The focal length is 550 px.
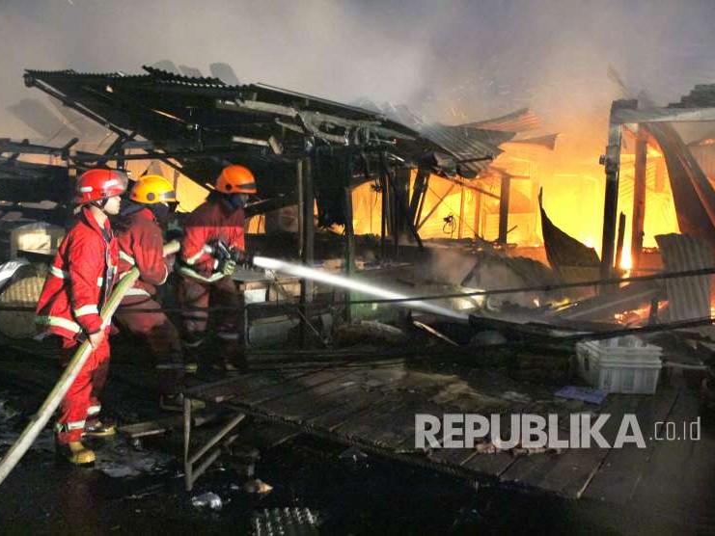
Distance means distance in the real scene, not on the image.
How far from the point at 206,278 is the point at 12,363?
10.5 ft

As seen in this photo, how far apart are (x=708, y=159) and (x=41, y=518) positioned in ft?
63.5

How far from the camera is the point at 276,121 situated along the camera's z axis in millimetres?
7726

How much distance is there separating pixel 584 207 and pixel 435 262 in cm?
1052

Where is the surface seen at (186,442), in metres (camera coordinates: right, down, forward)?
(-1.47, 1.50, 4.72)

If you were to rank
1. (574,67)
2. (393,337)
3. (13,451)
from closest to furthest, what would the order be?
(13,451), (393,337), (574,67)

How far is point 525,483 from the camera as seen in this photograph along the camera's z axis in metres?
3.22

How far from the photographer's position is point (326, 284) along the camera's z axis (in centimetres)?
950

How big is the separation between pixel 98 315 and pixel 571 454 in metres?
4.07

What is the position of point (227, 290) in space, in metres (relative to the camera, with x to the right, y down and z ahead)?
(-1.68, 0.29, 7.06)

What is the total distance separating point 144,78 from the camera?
7539 mm

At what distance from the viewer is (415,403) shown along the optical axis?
180 inches

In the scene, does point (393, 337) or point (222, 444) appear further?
point (393, 337)

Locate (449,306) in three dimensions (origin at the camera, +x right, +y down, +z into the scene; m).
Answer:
(1.81, 0.75, 10.79)

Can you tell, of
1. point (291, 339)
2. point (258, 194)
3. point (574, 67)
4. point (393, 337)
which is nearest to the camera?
point (393, 337)

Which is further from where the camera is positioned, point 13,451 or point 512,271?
point 512,271

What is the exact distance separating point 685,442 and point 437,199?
16350 mm

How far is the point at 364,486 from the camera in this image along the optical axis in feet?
16.3

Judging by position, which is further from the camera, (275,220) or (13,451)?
(275,220)

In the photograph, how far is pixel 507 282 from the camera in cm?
1267

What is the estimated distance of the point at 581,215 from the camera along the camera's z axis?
798 inches

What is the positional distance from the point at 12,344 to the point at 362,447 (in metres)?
6.62

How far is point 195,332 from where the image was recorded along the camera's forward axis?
701 cm
